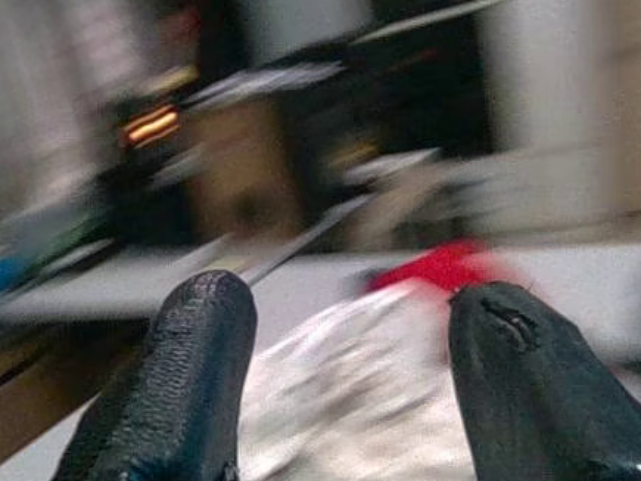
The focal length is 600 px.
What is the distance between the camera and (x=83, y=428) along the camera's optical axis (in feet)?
0.208

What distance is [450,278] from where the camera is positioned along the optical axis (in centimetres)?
69.8

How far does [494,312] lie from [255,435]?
540mm

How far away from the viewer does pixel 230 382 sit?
2.91 inches

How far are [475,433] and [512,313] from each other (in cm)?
1.9

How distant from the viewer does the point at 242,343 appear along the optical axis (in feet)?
0.272

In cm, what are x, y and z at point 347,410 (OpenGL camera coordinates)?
(2.5, -16.7, -58.0)

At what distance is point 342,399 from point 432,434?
0.304 ft

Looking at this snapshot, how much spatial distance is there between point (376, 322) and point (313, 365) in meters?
0.080

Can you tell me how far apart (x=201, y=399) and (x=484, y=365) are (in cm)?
4.1

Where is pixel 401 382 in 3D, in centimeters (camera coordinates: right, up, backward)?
(7.9, -14.1, -59.1)

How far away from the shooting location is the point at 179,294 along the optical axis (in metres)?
0.086

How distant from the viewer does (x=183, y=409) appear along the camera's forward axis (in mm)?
62

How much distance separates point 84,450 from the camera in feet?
0.197

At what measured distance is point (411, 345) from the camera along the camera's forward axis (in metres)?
0.621

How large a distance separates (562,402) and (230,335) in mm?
41

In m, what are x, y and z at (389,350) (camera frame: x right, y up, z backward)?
(0.070, -0.113, -0.610)

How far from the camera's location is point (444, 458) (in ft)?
1.682
